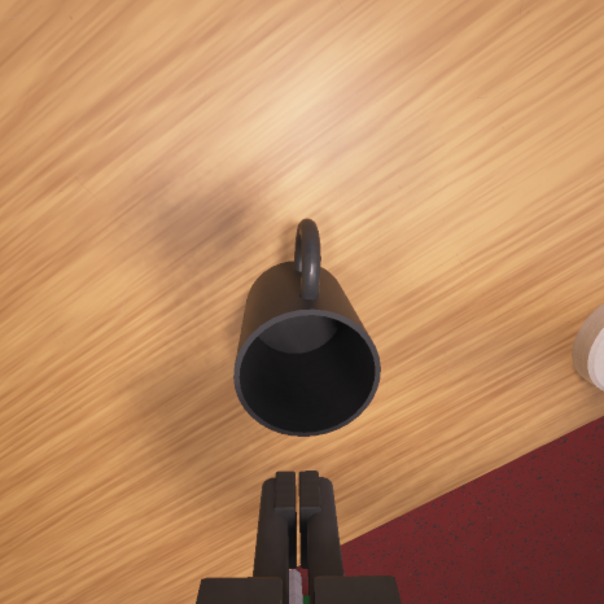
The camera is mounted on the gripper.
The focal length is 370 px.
**Question:** Could you estimate how far the mug @ (306, 351) is from the camera?
**Answer:** 29.1 centimetres, roughly.

**Question:** Which is at less depth: the surface at (31, 595) or the surface at (585, 104)?
**Answer:** the surface at (585, 104)

**Question:** Which is the far one, the surface at (407, 122) or the surface at (511, 399)?
**Answer:** The surface at (511, 399) lies farther out.

**Question:** How far from the mug @ (306, 351) is the surface at (487, 78)?
**Answer:** roughly 21.8 centimetres

**Question:** What's the camera depth reading for the surface at (487, 78)?
**Answer:** The surface at (487, 78) sits about 23.9 centimetres away.

